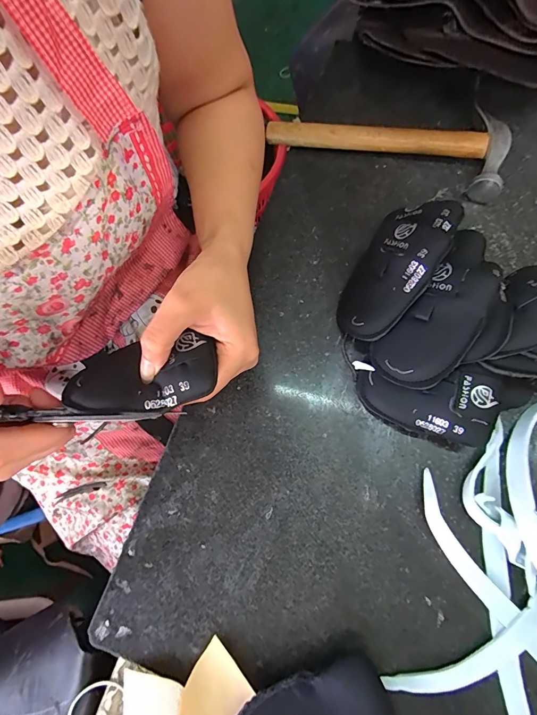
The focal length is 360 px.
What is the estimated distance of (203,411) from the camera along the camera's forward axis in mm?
303

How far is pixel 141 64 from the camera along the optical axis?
201 mm

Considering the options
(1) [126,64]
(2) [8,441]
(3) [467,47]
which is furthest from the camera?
(3) [467,47]

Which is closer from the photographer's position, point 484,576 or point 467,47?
point 484,576

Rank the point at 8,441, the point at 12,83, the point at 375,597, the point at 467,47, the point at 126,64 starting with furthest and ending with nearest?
1. the point at 467,47
2. the point at 375,597
3. the point at 8,441
4. the point at 126,64
5. the point at 12,83

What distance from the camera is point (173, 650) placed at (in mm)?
248

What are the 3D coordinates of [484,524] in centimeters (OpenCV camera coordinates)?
(15.2, 11.8, 25.0)

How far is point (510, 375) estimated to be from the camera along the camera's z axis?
0.816ft

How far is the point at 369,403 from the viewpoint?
0.29 meters

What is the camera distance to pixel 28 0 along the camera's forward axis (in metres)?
0.15

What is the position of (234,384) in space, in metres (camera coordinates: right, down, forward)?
(-0.029, 0.024, 0.307)

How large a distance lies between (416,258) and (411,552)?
212 mm

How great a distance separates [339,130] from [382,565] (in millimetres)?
397

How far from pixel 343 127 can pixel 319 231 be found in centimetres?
11.3

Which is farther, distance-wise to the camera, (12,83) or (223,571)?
(223,571)

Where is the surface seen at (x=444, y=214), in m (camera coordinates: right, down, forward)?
(0.139, -0.114, 0.282)

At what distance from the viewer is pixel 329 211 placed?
35.8 centimetres

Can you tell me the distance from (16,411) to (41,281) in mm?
80

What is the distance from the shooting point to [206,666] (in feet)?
0.79

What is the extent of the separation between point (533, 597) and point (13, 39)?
0.42 meters

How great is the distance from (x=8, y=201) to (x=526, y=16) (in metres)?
0.53

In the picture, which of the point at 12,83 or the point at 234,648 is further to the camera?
the point at 234,648

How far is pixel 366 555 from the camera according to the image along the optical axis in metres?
0.26
